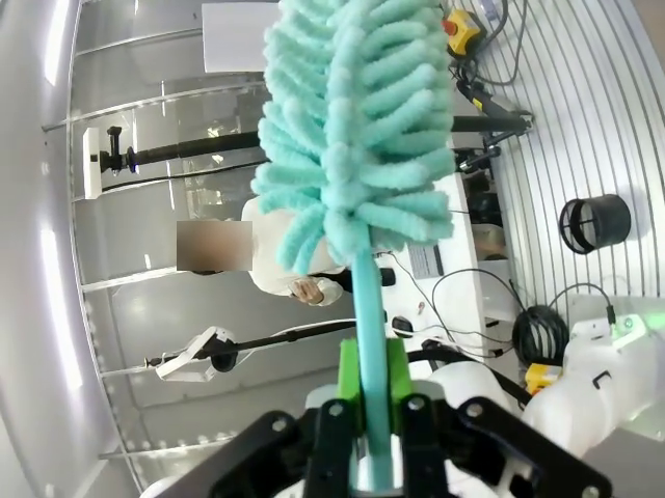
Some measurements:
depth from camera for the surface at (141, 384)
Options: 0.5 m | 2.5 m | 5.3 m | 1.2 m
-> 2.5 m
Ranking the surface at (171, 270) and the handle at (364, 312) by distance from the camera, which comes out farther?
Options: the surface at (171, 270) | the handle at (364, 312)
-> the surface at (171, 270)
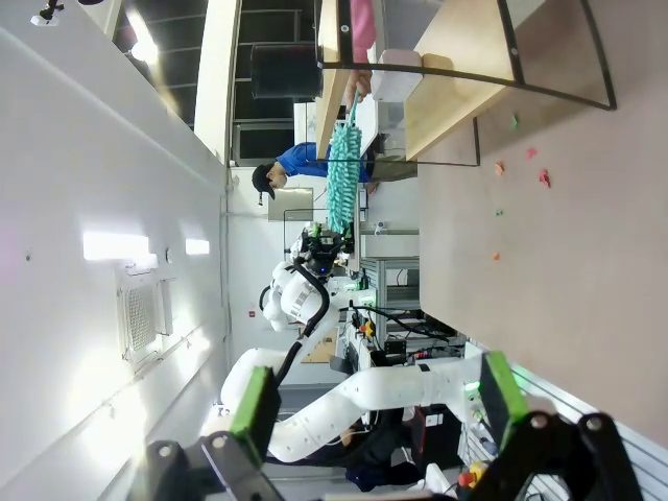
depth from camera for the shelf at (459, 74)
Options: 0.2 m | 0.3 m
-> 0.3 m
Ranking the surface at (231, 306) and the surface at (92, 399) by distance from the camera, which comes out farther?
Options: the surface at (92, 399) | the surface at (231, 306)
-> the surface at (231, 306)
